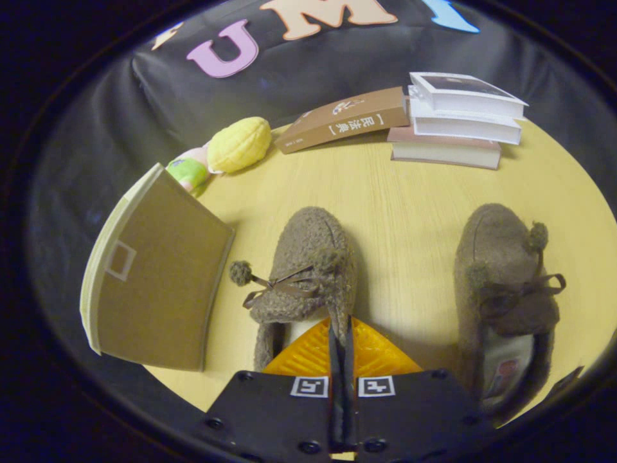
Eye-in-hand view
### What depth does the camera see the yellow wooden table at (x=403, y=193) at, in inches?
9.6 inches

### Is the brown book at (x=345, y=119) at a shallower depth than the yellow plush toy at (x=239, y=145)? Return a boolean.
true

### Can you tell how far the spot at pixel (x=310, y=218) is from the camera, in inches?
7.2 inches

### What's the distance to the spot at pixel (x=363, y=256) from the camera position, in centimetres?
21.7 centimetres

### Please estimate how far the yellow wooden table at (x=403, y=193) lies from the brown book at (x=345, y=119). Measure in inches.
7.2 inches

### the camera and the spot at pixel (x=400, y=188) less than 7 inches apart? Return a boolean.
false

